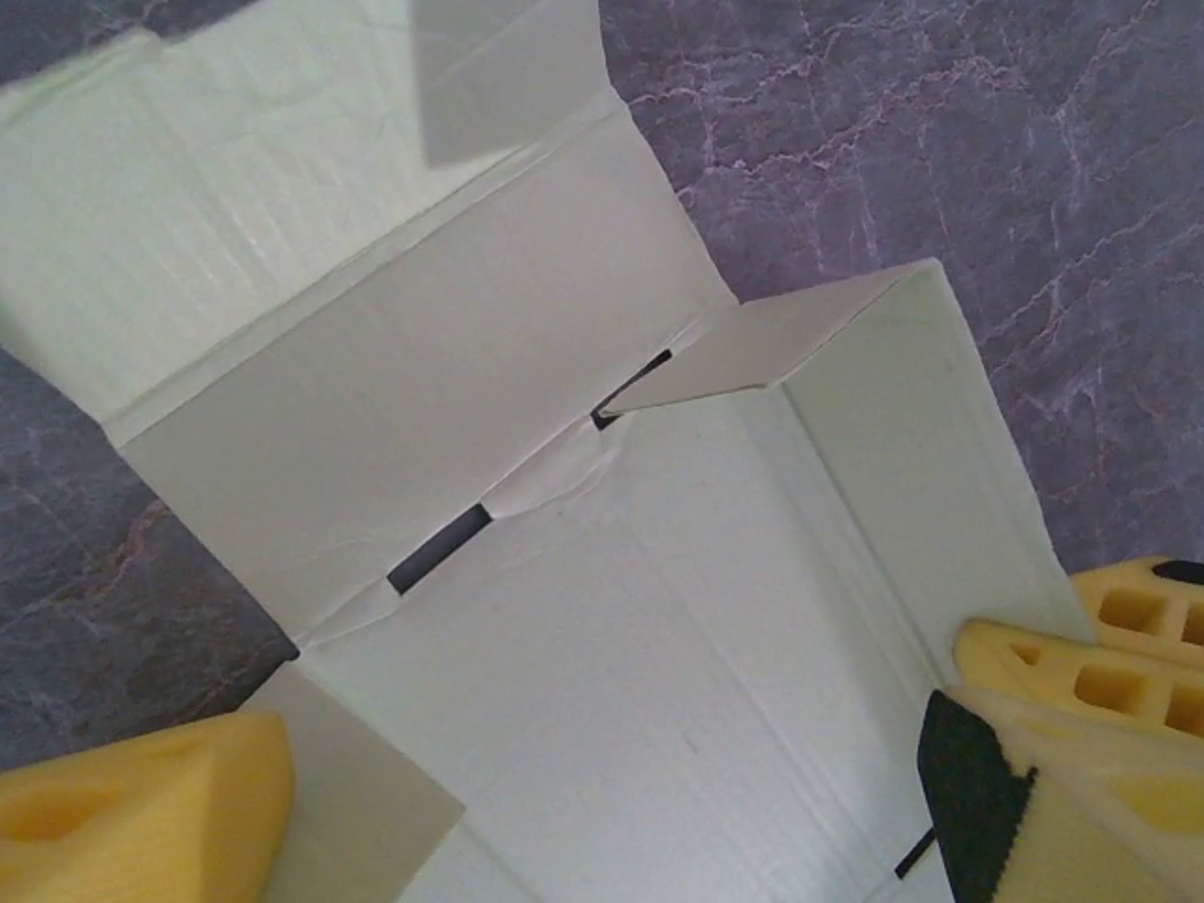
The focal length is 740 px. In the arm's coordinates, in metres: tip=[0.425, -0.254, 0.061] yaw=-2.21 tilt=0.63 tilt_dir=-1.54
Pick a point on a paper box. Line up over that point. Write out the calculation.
Paper box: pixel (565, 621)
Where the gripper would land: (482, 632)
Offset right in the picture ≈ 0.016 m
Offset up in the picture ≈ -0.001 m
Picture right, in the arm's axes = (cos(yaw), sin(yaw)) = (cos(-2.21), sin(-2.21)) = (-0.597, -0.803)
Picture up, in the arm's axes = (-sin(yaw), cos(yaw)) = (0.803, -0.597)
Move = offset right × picture right + offset up × picture up = 0.016 × (-0.597, -0.803) + (-0.001) × (0.803, -0.597) = (-0.010, -0.012) m
Goal = tip + move = (0.425, -0.254) + (-0.010, -0.012) = (0.415, -0.266) m
Distance to move = √((-0.010)² + (-0.012)²) = 0.016 m
Already lined up (within 0.02 m)? 0.016 < 0.02, so yes
